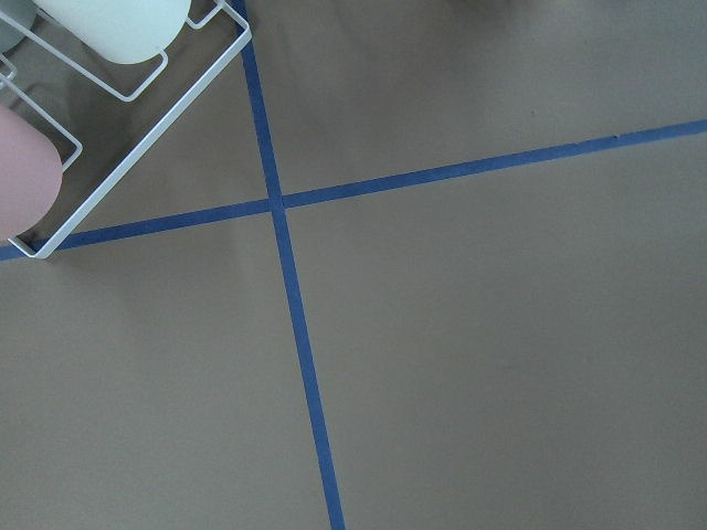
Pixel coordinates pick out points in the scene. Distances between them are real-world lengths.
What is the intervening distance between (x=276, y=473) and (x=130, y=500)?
0.104m

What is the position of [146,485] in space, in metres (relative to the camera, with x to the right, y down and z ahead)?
(-0.147, 0.154, 0.363)

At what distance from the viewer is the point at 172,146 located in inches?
14.76

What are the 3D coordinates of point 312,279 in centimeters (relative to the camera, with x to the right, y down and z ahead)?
(-3.1, 0.9, 37.7)

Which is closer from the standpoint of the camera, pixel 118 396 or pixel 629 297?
pixel 118 396

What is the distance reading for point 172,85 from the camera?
376 millimetres

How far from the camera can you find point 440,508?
375 millimetres

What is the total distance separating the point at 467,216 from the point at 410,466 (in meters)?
0.189

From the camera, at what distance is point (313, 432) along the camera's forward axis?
0.372 m

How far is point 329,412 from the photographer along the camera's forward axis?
373mm

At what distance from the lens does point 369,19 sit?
388 millimetres

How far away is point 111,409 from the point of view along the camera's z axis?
0.364 m

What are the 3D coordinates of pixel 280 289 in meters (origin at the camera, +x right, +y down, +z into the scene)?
(-0.054, 0.016, 0.375)

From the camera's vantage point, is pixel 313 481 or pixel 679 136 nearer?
pixel 313 481

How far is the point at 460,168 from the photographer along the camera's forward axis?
38.7cm

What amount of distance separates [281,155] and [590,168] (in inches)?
9.25

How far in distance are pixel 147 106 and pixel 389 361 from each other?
0.257 metres

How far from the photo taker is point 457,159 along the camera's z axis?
1.270 feet

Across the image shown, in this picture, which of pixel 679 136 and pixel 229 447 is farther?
pixel 679 136

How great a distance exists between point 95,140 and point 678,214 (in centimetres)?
44.1

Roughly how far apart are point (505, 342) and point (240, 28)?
30.6 centimetres
